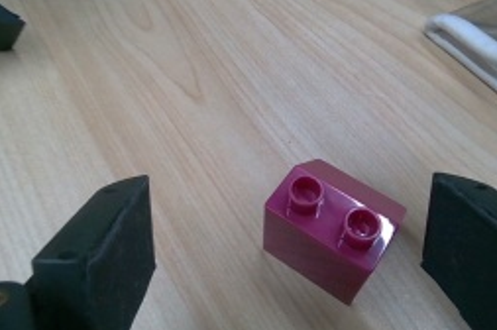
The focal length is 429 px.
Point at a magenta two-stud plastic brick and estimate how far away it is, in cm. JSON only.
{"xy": [335, 227], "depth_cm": 10.7}
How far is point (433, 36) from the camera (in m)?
0.18
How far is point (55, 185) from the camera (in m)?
0.15
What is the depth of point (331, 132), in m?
0.16
